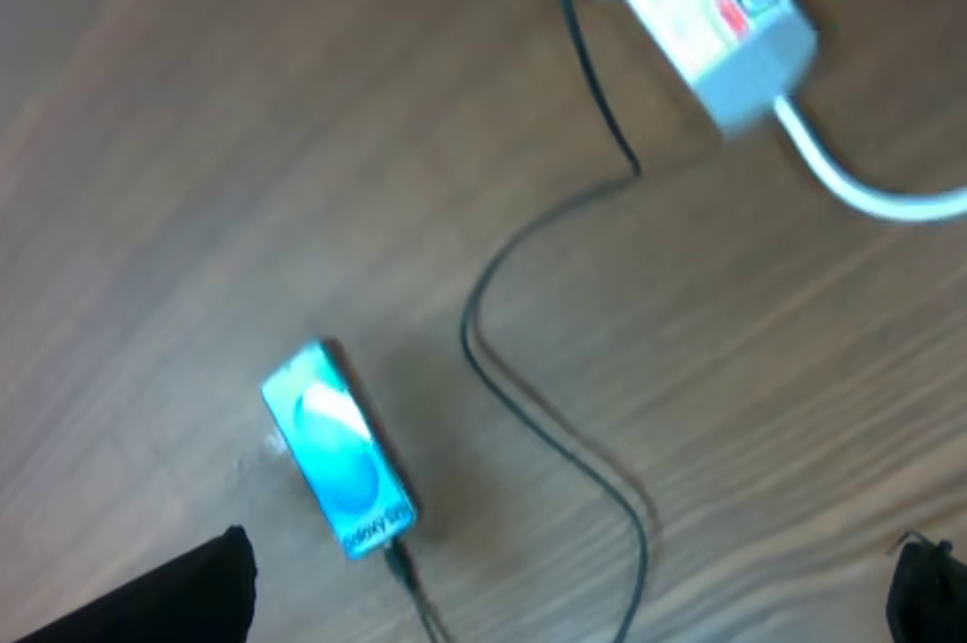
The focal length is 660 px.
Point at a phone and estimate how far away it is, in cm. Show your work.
Position in the image: (332, 436)
Endpoints: (293, 359), (386, 540)
Apparent span = √((386 - 293)² + (540 - 359)²) = 203 px
Actual span ≈ 14.2 cm
Distance from the camera = focal length × actual span / apparent span = 660 × 14.2 / 203 = 46.2 cm
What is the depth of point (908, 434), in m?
0.345
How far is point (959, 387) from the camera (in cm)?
33.6
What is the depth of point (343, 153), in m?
0.457
